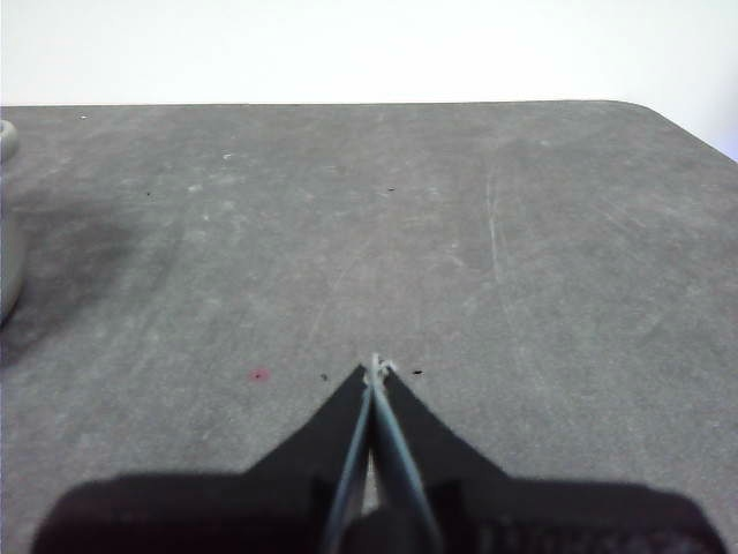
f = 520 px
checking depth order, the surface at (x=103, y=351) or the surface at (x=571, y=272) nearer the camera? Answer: The surface at (x=103, y=351)
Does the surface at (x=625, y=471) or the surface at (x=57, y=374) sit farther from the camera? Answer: The surface at (x=57, y=374)
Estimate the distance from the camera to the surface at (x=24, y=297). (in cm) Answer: 34.7 cm
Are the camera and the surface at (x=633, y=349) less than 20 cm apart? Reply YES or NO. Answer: NO
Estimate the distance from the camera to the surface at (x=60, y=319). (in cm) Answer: 32.9 cm
